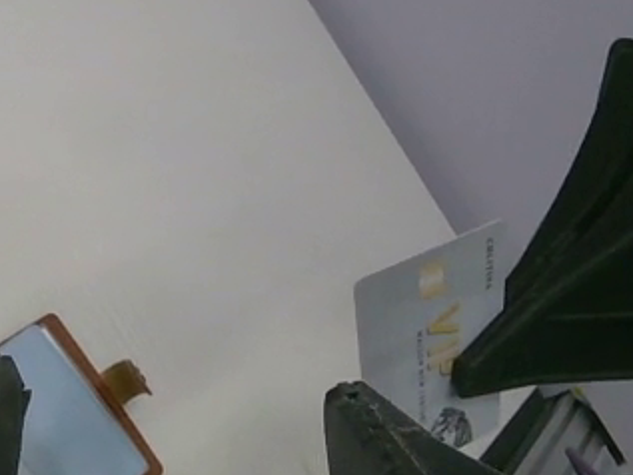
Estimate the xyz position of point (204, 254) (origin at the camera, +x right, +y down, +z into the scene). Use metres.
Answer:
(-0.076, 0.012, 0.525)

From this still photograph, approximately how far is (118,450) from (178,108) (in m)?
0.291

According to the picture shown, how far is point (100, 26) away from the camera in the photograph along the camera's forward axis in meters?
0.569

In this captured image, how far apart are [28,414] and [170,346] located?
118mm

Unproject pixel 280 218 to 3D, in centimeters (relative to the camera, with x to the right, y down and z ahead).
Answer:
(-2.9, -1.4, 61.5)

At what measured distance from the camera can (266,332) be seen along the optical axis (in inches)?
21.00

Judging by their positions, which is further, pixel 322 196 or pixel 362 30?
pixel 362 30

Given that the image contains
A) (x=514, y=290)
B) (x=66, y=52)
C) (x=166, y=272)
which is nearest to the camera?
(x=514, y=290)

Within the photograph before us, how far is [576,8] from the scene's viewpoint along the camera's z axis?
763 millimetres

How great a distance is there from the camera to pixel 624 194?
0.261m

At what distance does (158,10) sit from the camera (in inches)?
25.05

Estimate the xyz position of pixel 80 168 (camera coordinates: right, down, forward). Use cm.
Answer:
(-14.8, -4.3, 48.0)

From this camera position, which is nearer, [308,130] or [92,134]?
[92,134]

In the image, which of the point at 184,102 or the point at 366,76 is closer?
the point at 184,102

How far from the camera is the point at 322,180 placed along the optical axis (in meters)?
0.691

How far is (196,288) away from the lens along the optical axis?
504 mm

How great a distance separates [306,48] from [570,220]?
22.27 inches

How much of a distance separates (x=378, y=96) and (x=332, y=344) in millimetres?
376

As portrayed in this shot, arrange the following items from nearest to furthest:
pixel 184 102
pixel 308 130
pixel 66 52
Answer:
pixel 66 52 → pixel 184 102 → pixel 308 130

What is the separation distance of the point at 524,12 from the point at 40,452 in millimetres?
626

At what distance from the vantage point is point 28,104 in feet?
1.558

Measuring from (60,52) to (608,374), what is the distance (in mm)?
406

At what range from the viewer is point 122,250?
1.546 feet
